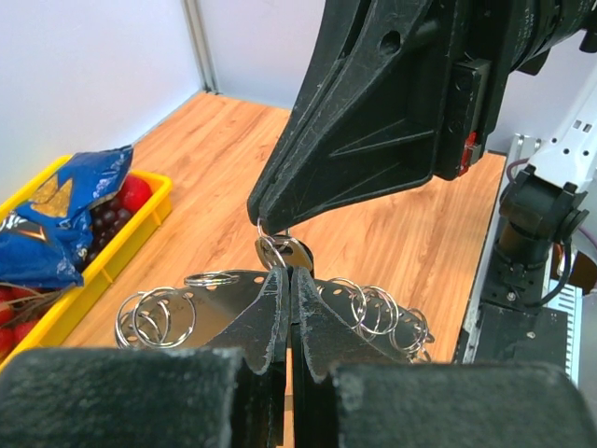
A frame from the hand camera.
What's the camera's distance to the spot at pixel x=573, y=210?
Approx. 18.5 in
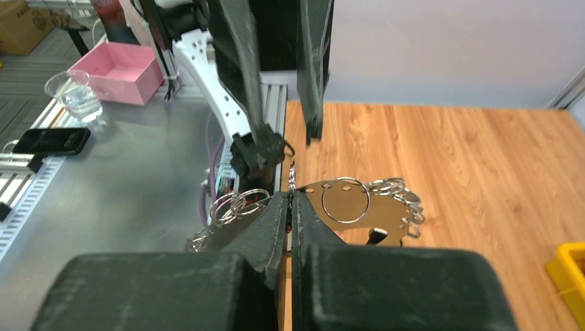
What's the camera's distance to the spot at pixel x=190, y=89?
Approx. 30.5 in
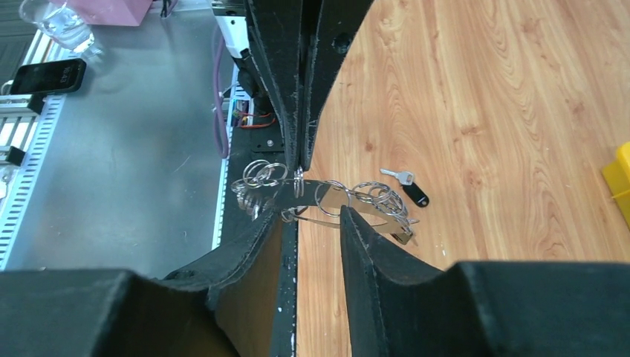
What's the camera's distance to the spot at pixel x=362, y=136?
Approx. 21.2 in
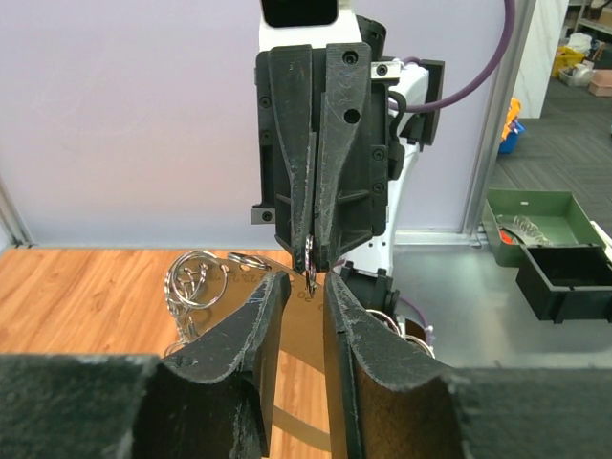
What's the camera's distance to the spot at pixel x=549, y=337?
Approx. 26.0 in
